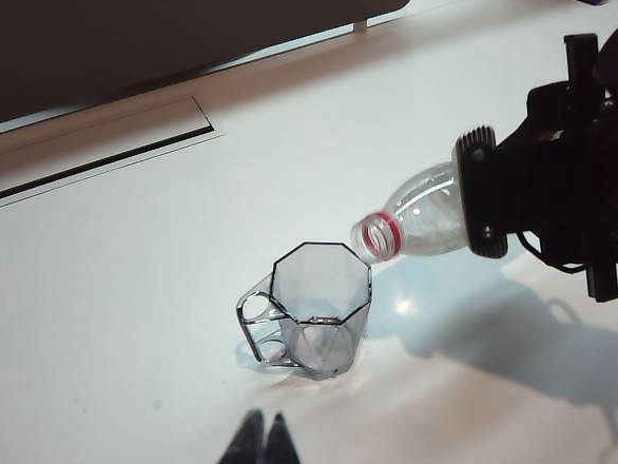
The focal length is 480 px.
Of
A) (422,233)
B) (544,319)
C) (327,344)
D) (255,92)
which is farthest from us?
(255,92)

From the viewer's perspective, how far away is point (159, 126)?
2.225 ft

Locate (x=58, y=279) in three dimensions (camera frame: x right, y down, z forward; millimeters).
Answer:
(-263, 51, 508)

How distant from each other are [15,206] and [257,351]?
38.3cm

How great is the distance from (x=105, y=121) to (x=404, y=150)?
0.42m

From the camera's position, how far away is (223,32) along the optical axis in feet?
2.31

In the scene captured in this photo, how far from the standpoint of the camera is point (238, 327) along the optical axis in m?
0.46

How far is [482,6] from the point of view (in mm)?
878

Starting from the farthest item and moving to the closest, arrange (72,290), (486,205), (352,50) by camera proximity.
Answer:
1. (352,50)
2. (72,290)
3. (486,205)

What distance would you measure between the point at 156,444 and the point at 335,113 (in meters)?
0.48

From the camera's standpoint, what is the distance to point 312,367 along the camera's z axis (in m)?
0.41

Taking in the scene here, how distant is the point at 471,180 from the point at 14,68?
0.59 meters

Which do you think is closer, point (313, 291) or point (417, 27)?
point (313, 291)

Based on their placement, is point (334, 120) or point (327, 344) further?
point (334, 120)

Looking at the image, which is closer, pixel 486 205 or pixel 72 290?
pixel 486 205

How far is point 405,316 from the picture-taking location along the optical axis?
46.1 cm

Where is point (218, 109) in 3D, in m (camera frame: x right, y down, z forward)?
(-0.131, -0.178, 0.701)

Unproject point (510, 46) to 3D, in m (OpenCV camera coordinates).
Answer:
(0.328, -0.300, 0.783)

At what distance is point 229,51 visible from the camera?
0.73 meters

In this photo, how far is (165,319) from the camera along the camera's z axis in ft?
1.54

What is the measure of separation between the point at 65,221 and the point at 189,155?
169 mm

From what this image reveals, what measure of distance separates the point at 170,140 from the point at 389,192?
307mm

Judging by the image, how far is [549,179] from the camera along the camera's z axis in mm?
290
